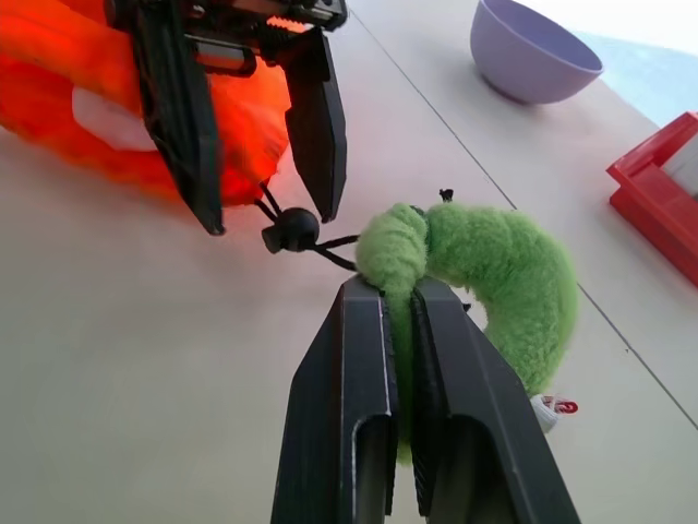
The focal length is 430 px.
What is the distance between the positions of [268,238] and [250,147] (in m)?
0.04

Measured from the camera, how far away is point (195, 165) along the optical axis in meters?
0.13

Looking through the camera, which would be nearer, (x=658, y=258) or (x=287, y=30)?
(x=287, y=30)

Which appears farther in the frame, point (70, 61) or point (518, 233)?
point (70, 61)

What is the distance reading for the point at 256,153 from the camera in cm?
17.5

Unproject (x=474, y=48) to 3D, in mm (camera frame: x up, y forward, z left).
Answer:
(198, 400, -121)

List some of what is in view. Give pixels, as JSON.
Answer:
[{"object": "fuzzy green ring", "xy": [480, 278]}]

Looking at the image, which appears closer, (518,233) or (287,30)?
(518,233)

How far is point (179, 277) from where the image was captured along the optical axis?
0.17 m

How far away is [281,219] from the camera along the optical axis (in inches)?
6.15

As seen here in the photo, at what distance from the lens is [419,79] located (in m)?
0.38

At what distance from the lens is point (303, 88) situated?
0.17 metres

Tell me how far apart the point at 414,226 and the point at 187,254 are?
0.364 ft

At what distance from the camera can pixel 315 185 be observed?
179mm

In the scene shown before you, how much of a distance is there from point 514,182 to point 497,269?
0.24m

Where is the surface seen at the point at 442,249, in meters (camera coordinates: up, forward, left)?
(0.003, 0.105, -0.024)

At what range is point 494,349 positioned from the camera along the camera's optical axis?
6.9 centimetres

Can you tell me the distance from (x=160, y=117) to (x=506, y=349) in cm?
11.9
